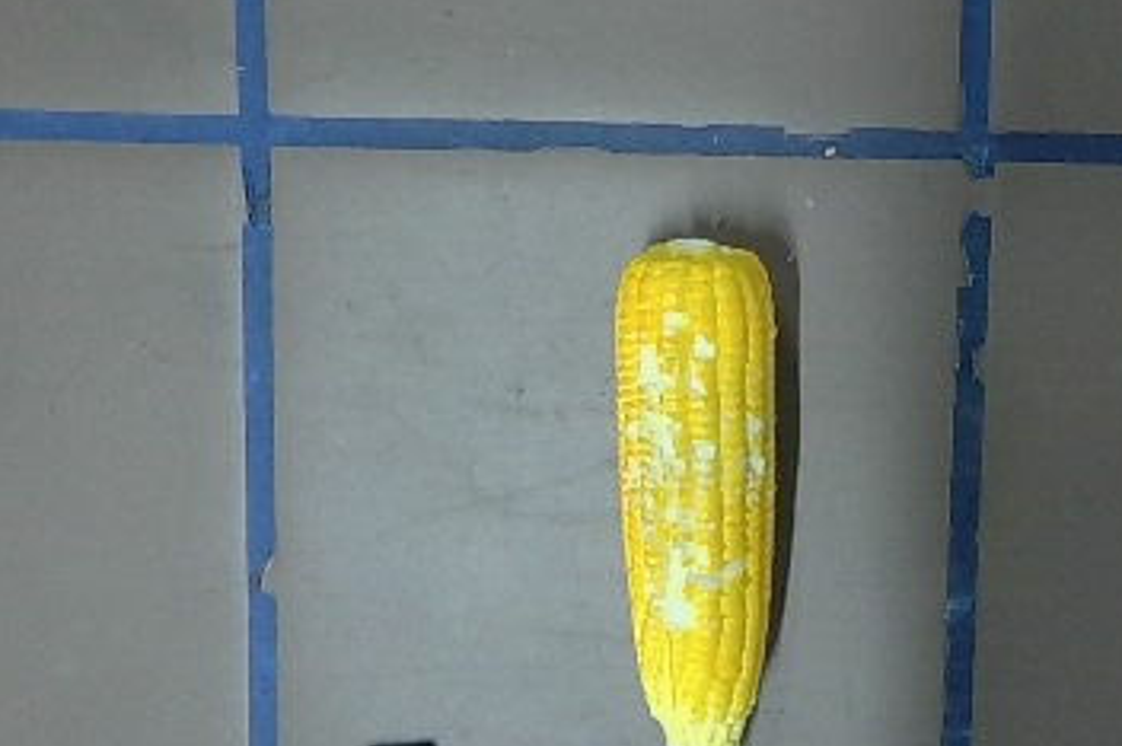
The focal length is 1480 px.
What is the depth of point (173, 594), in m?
0.572
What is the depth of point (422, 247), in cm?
55.2
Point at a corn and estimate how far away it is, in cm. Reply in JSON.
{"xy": [690, 298], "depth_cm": 50.1}
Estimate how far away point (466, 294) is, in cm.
55.4
